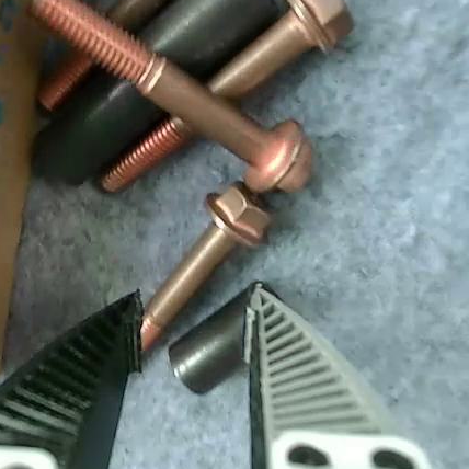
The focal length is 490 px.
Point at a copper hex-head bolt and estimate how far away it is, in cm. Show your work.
Location: (276, 153)
Edge pixels: (50, 27), (308, 176)
Size in pixels = √((308 - 50)² + (176 - 27)²) = 298 px
True size ≈ 7.0 cm
Depth = focal length × true size / size in pixels = 490 × 7.0 / 298 = 11.5 cm
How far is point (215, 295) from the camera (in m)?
0.148
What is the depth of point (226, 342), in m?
0.137
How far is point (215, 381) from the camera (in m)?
0.141
